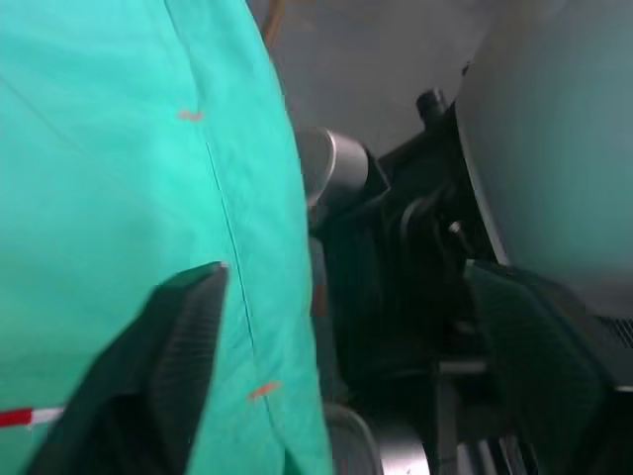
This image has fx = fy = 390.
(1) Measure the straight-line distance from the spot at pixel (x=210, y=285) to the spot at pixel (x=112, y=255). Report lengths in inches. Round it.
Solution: I'd say 2 inches.
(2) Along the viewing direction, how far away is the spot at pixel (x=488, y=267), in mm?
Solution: It's 98 millimeters away.
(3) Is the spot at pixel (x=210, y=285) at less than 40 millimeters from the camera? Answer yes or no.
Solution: No.
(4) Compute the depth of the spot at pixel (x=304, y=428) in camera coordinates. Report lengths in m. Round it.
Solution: Roughly 0.16 meters from the viewpoint.
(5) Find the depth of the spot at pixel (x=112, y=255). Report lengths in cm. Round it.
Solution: It's about 13 centimeters away.
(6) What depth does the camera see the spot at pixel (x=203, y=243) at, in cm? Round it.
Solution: I'd estimate 15 centimeters.
